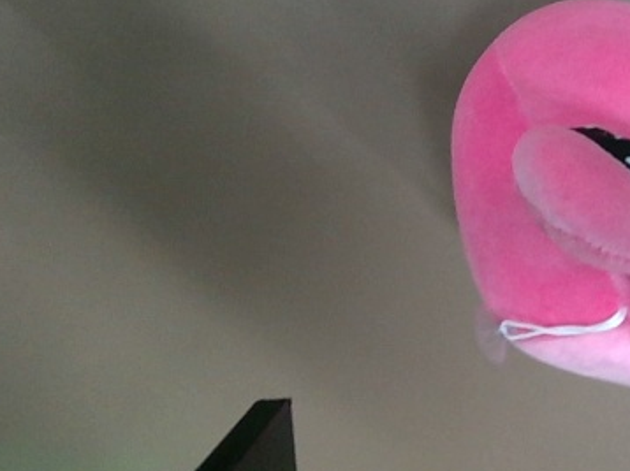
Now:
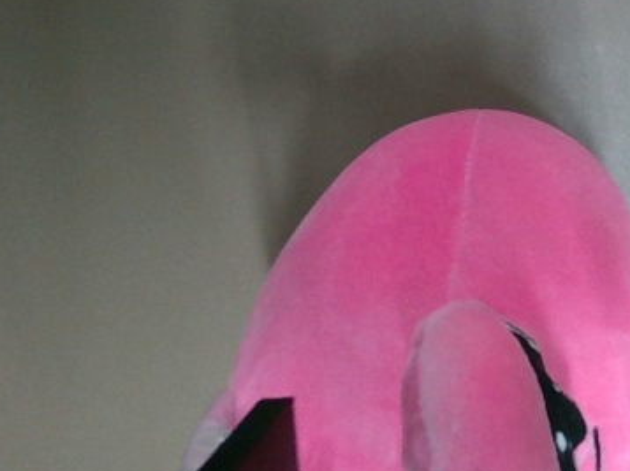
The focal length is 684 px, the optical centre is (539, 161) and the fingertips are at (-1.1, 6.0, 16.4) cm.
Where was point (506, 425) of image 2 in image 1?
[568, 166]
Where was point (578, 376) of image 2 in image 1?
out of view
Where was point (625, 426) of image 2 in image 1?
out of view
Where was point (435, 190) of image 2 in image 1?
[495, 99]
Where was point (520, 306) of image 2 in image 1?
[586, 118]
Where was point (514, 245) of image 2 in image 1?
[559, 88]
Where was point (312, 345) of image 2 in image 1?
[499, 241]
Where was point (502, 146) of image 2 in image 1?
[516, 41]
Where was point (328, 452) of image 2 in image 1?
[551, 289]
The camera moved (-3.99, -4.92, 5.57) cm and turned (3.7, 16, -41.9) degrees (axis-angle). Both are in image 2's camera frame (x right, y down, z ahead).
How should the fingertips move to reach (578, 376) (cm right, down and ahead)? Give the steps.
In image 1: out of view, so can't triangulate
Estimated depth ≈ 18.5 cm
Right of the camera = (x - centre x) * depth / focal length = (578 - 539) * 18.5 / 684 = 1.1 cm
Down from the camera = (y - centre y) * depth / focal length = (376 - 161) * 18.5 / 684 = 5.8 cm
Offset = (right, down, depth) - fingertips = (1.1, 5.8, 18.5) - (-1.1, 6.0, 16.4) = (2.2, -0.2, 2.1) cm
Between the fingers? no
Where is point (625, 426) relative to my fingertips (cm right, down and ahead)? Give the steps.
In image 1: out of view, so can't triangulate
Estimated depth ≈ 20.0 cm
Right of the camera = (x - centre x) * depth / focal length = (625 - 539) * 20.0 / 684 = 2.5 cm
Down from the camera = (y - centre y) * depth / focal length = (426 - 161) * 20.0 / 684 = 7.7 cm
Offset = (right, down, depth) - fingertips = (2.5, 7.7, 20.0) - (-1.1, 6.0, 16.4) = (3.6, 1.7, 3.6) cm
Between the fingers? no
